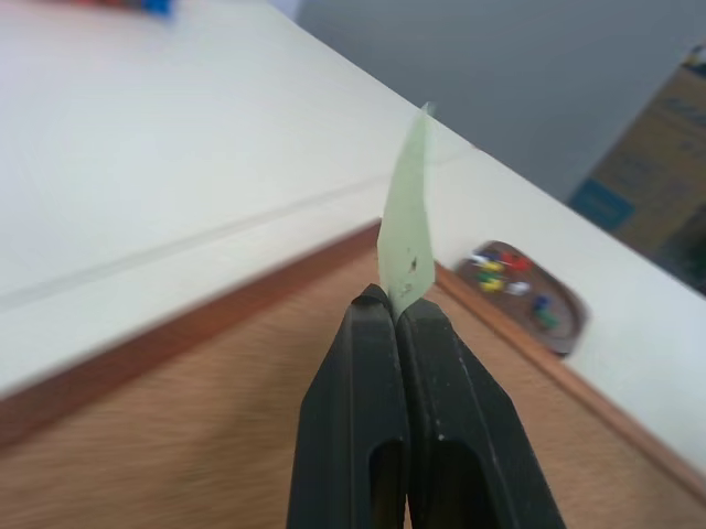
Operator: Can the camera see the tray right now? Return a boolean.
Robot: True
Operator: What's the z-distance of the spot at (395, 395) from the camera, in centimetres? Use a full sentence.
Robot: Relative to the camera, the spot at (395, 395) sits at a depth of 6.3 cm.
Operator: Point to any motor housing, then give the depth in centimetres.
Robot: The camera can't see the motor housing from here.
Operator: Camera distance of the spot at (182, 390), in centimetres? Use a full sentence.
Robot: Measured from the camera, the spot at (182, 390) is 15.8 cm away.
